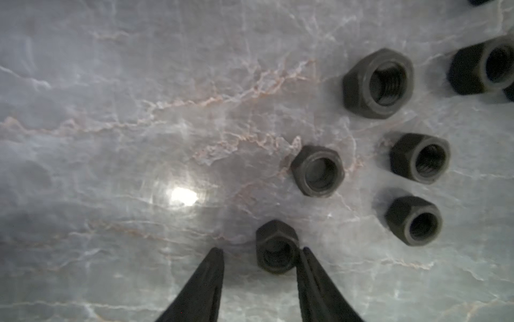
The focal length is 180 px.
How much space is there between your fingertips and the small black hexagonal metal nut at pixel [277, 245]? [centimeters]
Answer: 1.3
